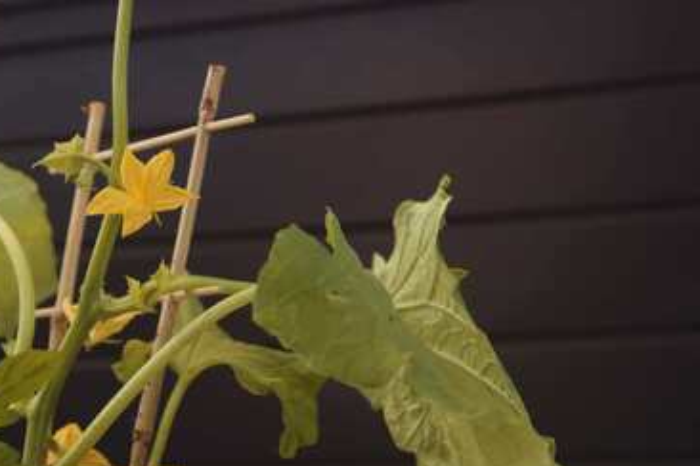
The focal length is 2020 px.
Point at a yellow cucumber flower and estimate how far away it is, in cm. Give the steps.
Position in the image: (140, 191)
Endpoints: (90, 214), (171, 176)
Span in pixels = √((171 − 90)² + (214 − 176)²) = 89 px
Real span ≈ 3.7 cm
Depth = focal length × real span / span in pixels = 2020 × 3.7 / 89 = 84.0 cm
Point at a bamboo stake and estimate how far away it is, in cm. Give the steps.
Position in the image: (75, 230)
Endpoints: (54, 348), (98, 102)
Span in pixels = √((98 − 54)² + (348 − 102)²) = 250 px
Real span ≈ 12.7 cm
Depth = focal length × real span / span in pixels = 2020 × 12.7 / 250 = 102.6 cm
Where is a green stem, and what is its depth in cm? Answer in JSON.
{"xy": [144, 379], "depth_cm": 84.7}
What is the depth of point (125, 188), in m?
0.845
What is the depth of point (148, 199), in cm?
84.6
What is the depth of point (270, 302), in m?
0.793
